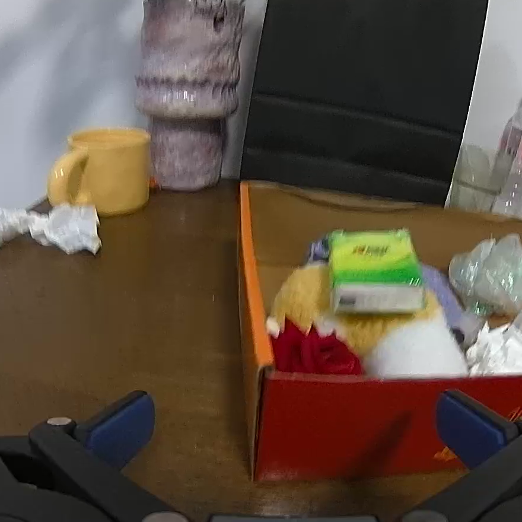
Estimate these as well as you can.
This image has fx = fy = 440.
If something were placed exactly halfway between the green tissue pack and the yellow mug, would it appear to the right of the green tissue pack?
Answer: no
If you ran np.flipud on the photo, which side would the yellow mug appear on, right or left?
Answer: left
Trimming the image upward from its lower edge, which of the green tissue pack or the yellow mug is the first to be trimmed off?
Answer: the green tissue pack
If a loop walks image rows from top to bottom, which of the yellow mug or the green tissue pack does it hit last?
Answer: the green tissue pack
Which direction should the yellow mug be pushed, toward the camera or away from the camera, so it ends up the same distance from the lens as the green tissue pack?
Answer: toward the camera
